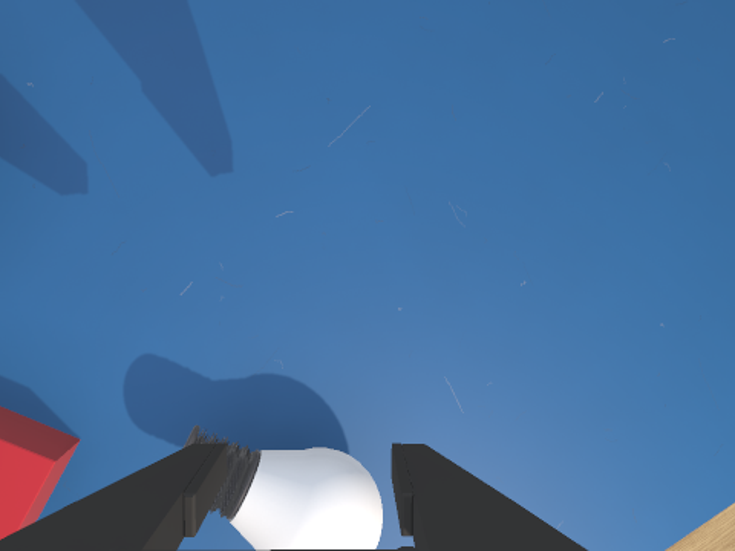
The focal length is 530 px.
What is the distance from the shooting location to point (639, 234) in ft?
0.844

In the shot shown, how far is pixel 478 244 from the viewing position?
24.0cm

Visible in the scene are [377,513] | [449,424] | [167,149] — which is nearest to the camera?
[377,513]

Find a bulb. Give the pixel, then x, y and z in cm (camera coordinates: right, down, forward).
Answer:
(297, 498), at (-2.4, 7.6, 18.1)

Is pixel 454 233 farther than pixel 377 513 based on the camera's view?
Yes

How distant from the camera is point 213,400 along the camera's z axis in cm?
21.6

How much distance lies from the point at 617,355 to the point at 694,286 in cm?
5.4

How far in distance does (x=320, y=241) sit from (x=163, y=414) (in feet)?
0.308

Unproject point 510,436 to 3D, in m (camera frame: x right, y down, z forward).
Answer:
(0.065, 0.073, 0.242)

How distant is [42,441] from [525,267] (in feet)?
0.676

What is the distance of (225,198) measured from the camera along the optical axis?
0.218 meters

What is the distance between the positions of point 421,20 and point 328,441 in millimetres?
188

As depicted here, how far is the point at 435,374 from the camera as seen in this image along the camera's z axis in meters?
0.235

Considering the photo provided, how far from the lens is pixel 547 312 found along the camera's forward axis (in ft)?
0.809

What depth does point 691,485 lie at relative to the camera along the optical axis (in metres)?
0.261

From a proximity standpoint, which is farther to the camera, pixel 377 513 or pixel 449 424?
pixel 449 424

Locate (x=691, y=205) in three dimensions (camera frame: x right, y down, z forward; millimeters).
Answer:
(160, -34, 264)

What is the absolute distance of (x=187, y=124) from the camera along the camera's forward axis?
0.706 feet
